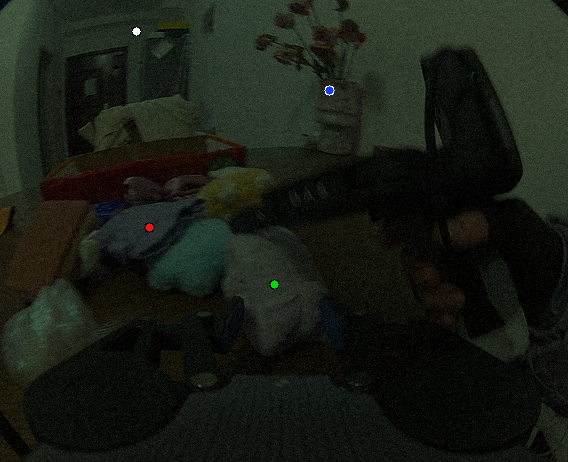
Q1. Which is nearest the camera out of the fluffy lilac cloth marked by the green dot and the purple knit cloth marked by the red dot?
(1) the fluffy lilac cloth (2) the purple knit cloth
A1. (1)

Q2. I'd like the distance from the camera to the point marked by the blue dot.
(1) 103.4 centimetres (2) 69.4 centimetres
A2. (2)

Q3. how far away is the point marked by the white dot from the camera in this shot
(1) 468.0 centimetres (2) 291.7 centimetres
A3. (2)

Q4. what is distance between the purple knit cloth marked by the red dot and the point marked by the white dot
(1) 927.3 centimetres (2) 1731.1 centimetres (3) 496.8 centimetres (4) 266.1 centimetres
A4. (3)

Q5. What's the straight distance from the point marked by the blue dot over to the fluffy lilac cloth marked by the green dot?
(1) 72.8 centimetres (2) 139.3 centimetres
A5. (1)

